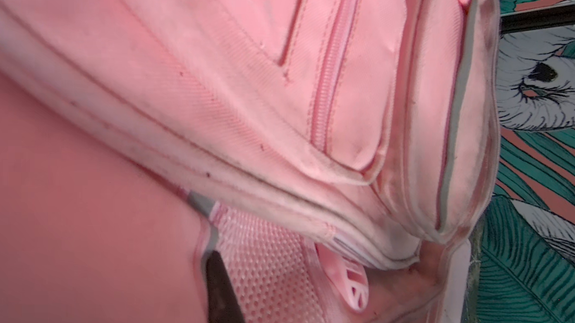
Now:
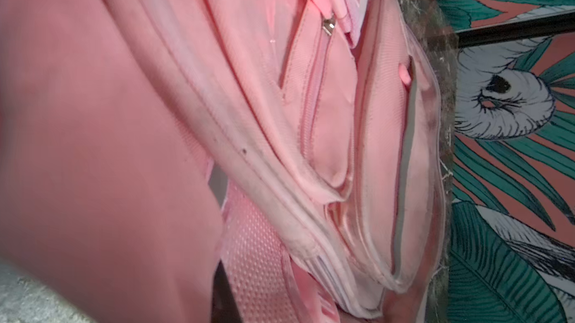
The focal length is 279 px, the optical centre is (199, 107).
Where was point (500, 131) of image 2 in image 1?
[543, 122]
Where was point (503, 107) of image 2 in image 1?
[547, 96]
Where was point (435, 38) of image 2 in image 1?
hidden
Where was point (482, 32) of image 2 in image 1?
[528, 16]
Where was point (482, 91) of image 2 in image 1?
[524, 80]
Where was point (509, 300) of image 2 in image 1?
[545, 300]
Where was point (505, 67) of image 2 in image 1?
[552, 54]
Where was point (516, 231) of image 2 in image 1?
[557, 228]
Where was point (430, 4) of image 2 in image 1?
out of view
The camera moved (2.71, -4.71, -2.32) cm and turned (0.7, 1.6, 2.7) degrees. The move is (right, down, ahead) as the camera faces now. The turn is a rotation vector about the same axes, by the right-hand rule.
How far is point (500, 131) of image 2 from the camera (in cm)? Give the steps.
Same point in image 1: (543, 122)
Lens distortion: small
Corrected for the turn = (543, 122) rotated by (-0.7, -1.6, -2.7) degrees = (525, 109)
Parallax in x = 525 − 500 = 25 px
Pixels from centre = 525 − 199 = 326 px
Depth = (focal length × move right − pixels from centre × move ahead) / parallax = (279 × 2.71 − 326 × (-2.32)) / 25 = (756.09 − (-756.32)) / 25 = 1512.41 / 25 = 60.5 cm
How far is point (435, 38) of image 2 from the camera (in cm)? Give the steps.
Same point in image 1: hidden, so can't triangulate
Depth ≈ 54.6 cm
